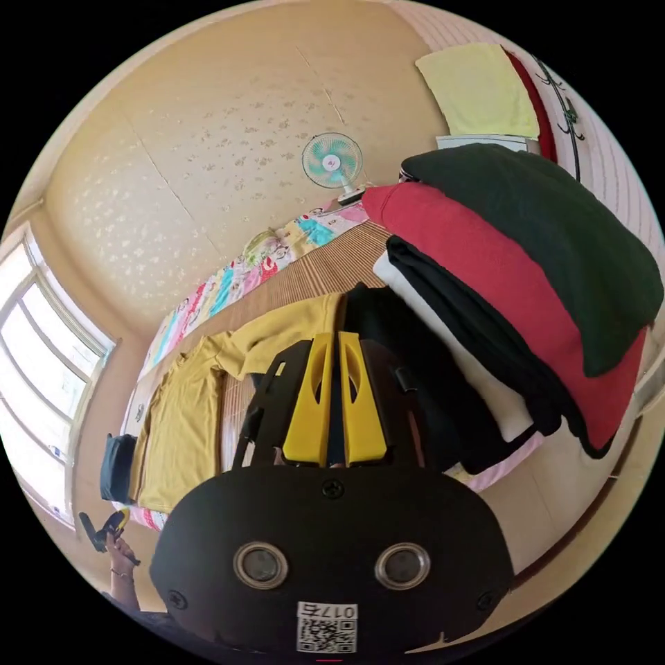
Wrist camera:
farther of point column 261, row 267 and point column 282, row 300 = Point column 261, row 267.
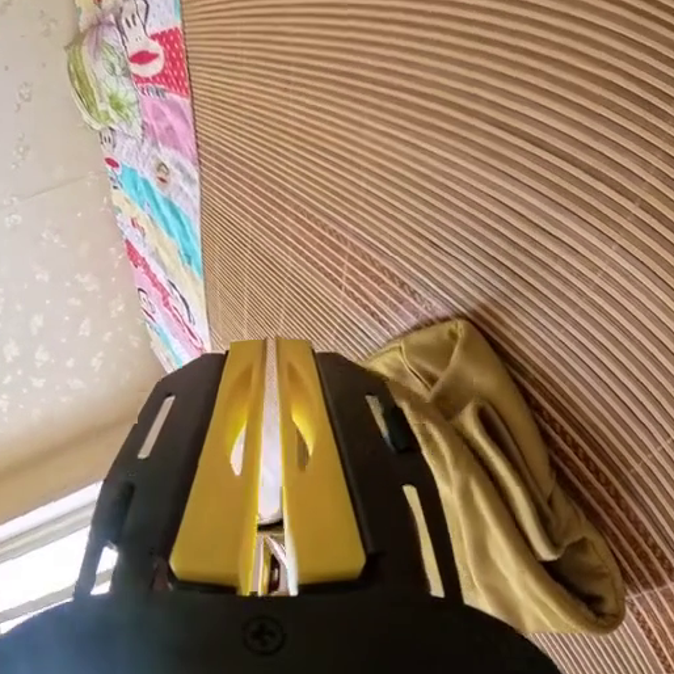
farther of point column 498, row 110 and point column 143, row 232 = Point column 143, row 232.
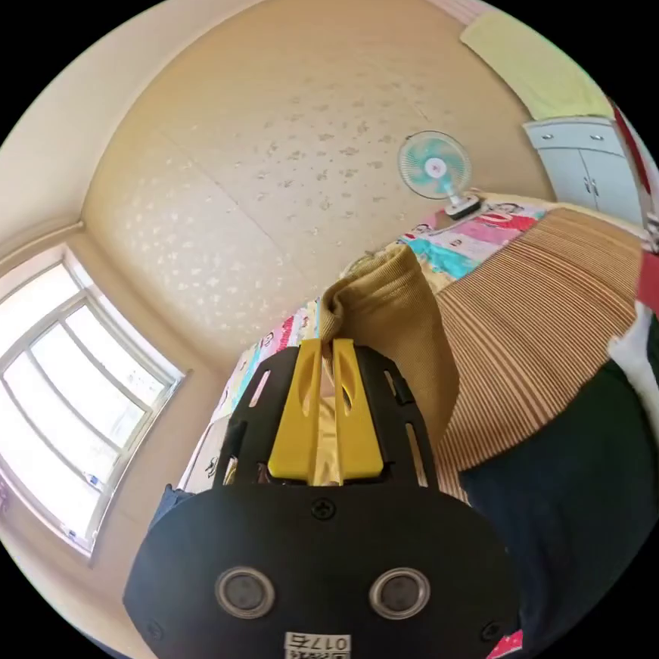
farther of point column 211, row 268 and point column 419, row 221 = Point column 211, row 268.
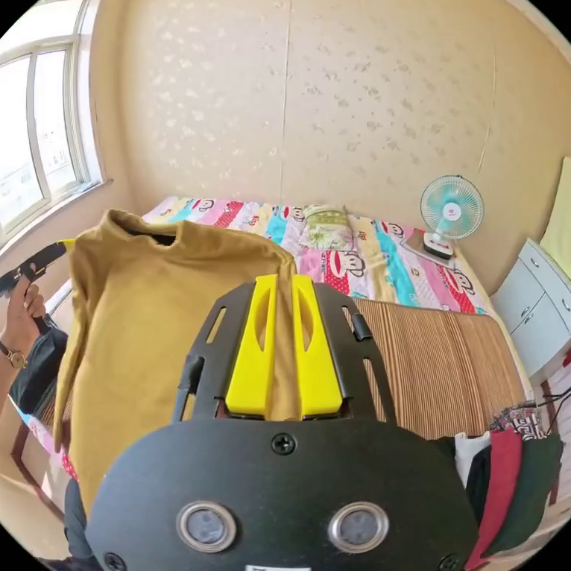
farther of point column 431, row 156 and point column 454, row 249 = Point column 454, row 249.
